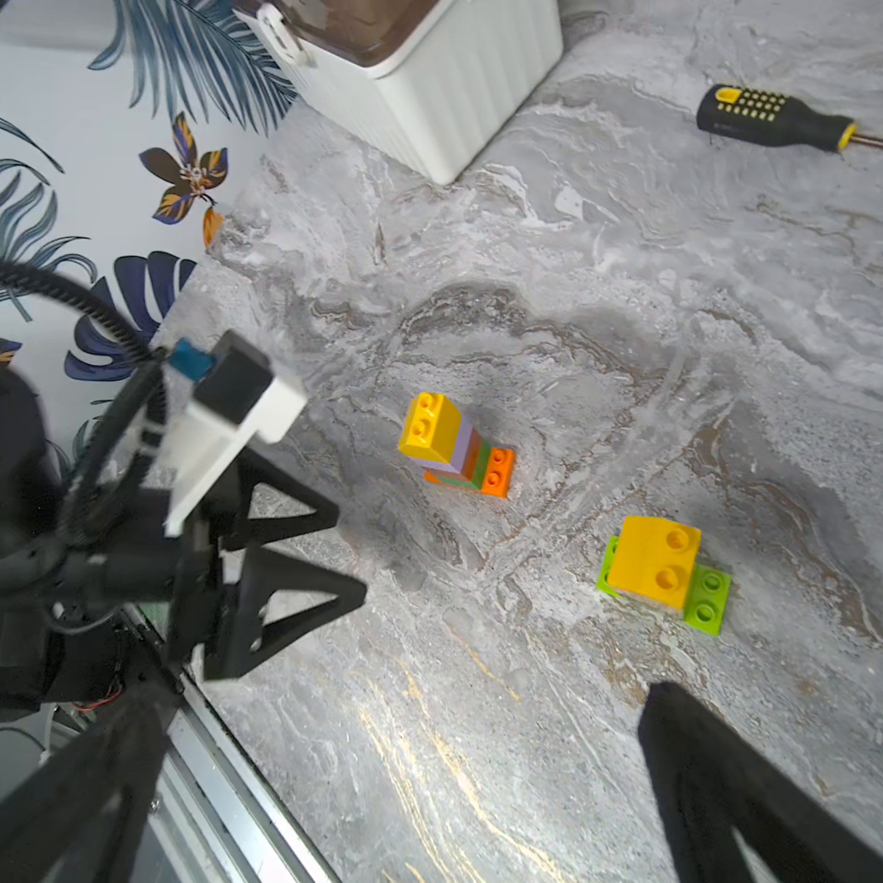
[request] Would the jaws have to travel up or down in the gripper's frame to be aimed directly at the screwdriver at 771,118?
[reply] The gripper should go up.
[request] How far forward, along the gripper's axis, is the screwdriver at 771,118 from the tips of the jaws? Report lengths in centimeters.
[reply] 32.6 centimeters from the fingertips.
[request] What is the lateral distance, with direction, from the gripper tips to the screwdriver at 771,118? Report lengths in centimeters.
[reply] Maybe 24.2 centimeters right.
